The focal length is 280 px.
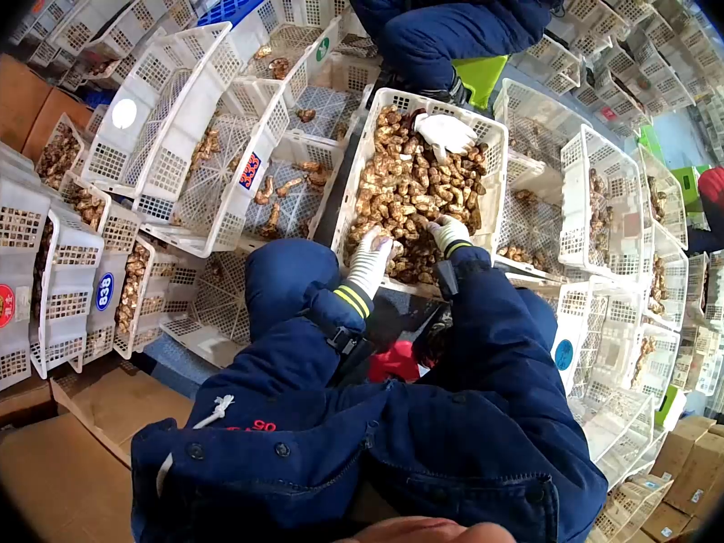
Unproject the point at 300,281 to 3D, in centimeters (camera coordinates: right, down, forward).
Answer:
(-10.3, 1.7, 45.6)

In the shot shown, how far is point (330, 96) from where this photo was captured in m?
0.917

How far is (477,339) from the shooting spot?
357 mm

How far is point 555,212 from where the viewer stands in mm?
904

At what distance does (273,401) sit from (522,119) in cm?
129.0

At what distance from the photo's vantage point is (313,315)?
41.0 cm

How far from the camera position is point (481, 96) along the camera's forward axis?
0.869 m

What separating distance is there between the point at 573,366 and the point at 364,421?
0.695 m

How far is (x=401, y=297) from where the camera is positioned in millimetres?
904

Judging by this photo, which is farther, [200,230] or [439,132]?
[200,230]

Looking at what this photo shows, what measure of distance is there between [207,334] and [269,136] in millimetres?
670

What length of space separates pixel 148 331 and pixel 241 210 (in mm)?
521

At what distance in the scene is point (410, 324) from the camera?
898 mm

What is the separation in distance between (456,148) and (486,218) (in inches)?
7.83

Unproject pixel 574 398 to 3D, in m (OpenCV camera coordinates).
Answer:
(0.794, 0.483, 0.728)

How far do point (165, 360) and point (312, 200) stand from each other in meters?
0.885

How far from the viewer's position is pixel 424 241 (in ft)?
2.188

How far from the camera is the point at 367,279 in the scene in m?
0.445

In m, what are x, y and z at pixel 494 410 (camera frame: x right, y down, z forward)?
(0.125, 0.132, 0.217)
